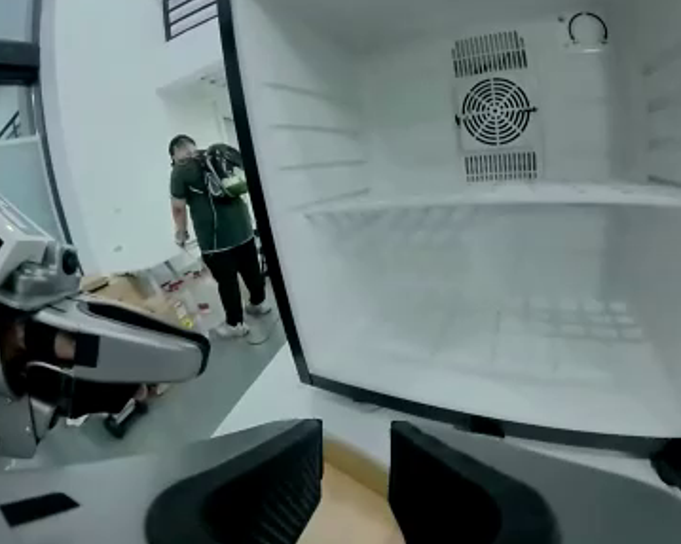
[request] The single shelf at (505,198) or pixel (554,313): which one is farther away from the camera?
[reply] pixel (554,313)
[request] Roughly how far is pixel (211,90) from the single shelf at (505,198) in the actual scene? [inches]
[reply] 167.8
[request] Can you tell how far pixel (213,78) is from the camera? [inches]
[reply] 111.5
[request] Depth reading at pixel (209,78)? [inches]
[reply] 110.2
